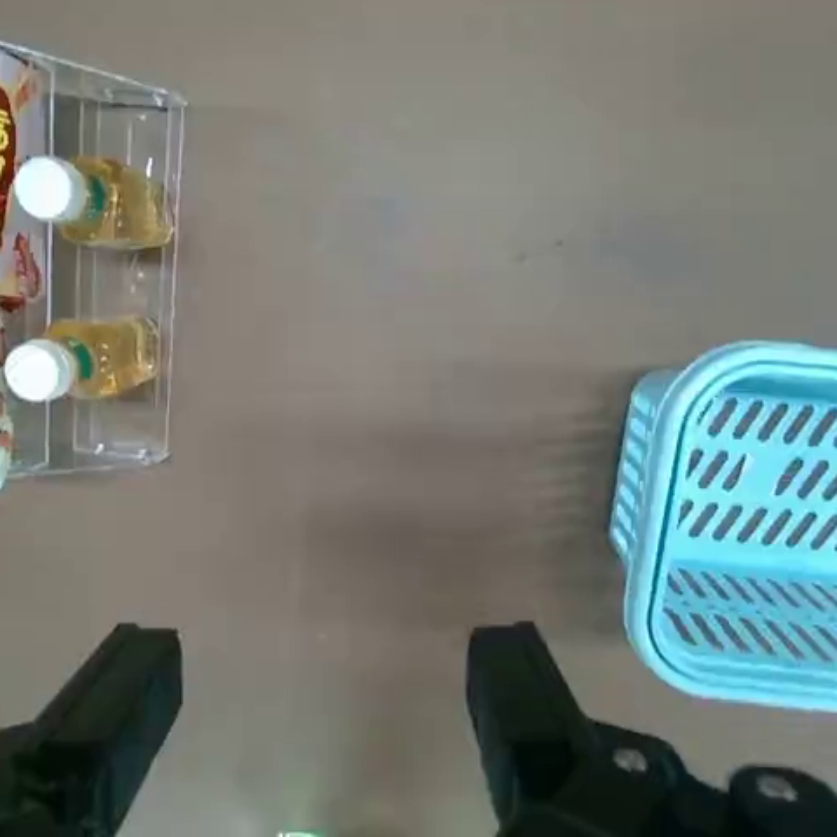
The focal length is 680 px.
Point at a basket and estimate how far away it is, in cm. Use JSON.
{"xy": [785, 523], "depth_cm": 60.1}
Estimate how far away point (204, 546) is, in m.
0.637
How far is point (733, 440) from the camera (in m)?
0.589
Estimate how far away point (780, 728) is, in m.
0.638
